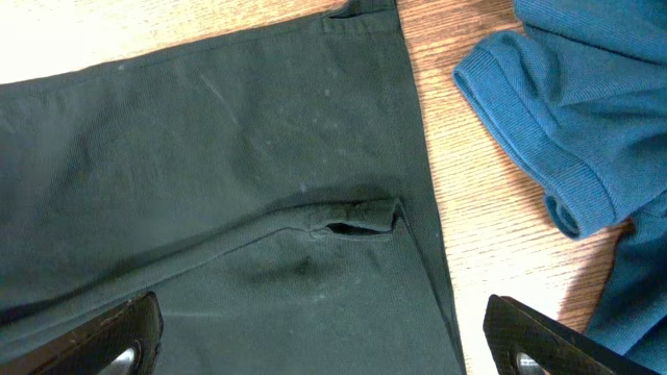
1. Before grasping the fabric at 564,86, should you move the gripper right? Reply YES or NO.
YES
2. Robot self-check: advance 20 cm in gripper direction; still short of the fabric at 564,86? Reply YES or NO.
NO
